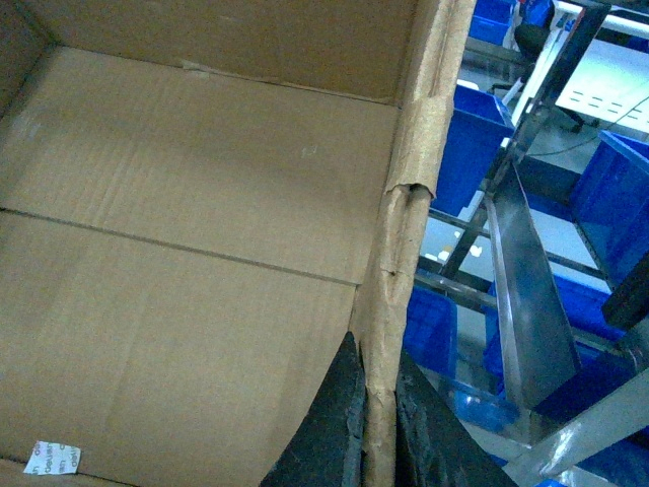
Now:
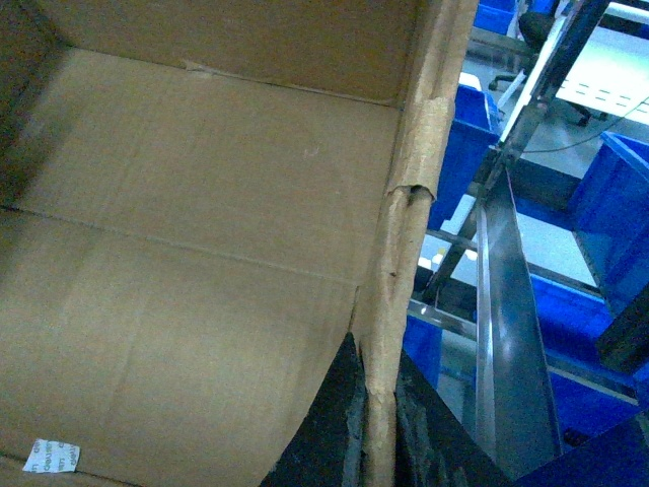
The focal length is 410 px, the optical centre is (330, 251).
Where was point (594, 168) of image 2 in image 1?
[593, 164]
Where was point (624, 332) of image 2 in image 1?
[625, 297]
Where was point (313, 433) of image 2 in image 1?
on the gripper
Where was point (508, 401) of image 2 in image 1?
[531, 350]
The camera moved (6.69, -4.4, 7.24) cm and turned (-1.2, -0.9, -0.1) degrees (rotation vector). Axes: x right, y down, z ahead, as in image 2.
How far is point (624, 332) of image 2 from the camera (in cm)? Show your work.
Same point in image 1: (625, 297)
Lens distortion: small
With the camera's turn undone = (625, 297) rotated by (1.2, 0.9, 0.1) degrees = (634, 289)
Disparity in y = 289 − 332 = -43 px
Pixels from centre = 289 − 251 = 38 px
Depth = (focal length × move down − pixels from centre × move ahead) / disparity = (410 × (-4.4) − 38 × 7.24) / (-43) = (-1804 − 275.12) / (-43) = -2079.12 / (-43) = 48.4 cm
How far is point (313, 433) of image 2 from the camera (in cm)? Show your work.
Same point in image 1: it moves with the camera, so can't triangulate
Depth ≈ 6.8 cm
